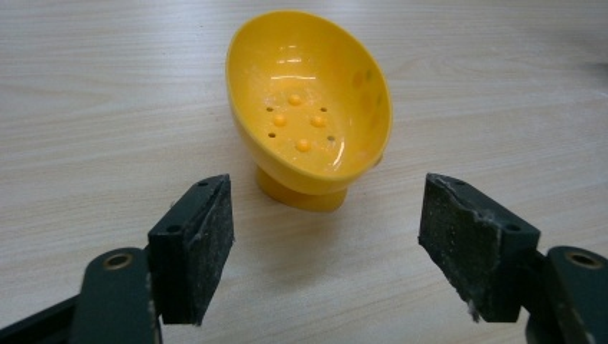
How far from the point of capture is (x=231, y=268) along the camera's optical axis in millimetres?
141

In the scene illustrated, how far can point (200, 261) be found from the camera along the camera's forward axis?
74 millimetres

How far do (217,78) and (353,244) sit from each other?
0.506 feet

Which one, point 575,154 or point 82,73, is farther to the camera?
point 575,154

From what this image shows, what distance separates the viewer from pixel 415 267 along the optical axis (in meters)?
0.157

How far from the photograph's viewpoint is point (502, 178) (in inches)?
8.20

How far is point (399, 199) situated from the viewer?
18.2 cm

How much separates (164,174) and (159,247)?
0.112 m

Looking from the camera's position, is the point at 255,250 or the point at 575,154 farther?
the point at 575,154

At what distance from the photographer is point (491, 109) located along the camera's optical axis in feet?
0.847

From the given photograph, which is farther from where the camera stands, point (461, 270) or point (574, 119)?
point (574, 119)

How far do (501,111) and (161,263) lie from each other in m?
0.284

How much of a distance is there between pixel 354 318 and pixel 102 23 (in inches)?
11.17

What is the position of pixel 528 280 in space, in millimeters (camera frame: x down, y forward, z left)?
(24, 67, -49)

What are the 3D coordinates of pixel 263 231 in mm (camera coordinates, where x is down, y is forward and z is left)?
(30, 156, 21)

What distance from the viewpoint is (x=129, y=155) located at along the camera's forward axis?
172 millimetres

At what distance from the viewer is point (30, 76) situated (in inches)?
7.79

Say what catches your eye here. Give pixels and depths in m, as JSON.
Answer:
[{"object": "yellow soap dish", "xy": [309, 108], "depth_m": 0.177}]
